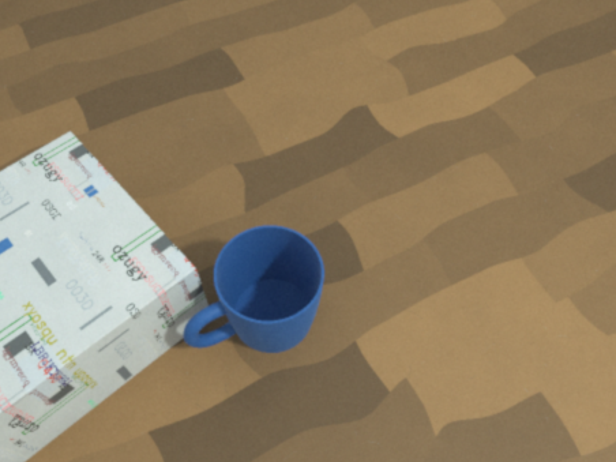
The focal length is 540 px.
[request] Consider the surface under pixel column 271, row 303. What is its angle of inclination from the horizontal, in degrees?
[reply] 0 deg.
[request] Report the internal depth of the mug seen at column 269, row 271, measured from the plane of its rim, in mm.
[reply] 71 mm.
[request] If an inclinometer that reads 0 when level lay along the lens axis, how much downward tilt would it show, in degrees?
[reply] 58 deg.
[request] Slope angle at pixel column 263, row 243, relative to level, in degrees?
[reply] 87 deg.
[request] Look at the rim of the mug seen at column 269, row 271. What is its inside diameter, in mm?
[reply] 71 mm.
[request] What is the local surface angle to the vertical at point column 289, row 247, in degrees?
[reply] 3 deg.
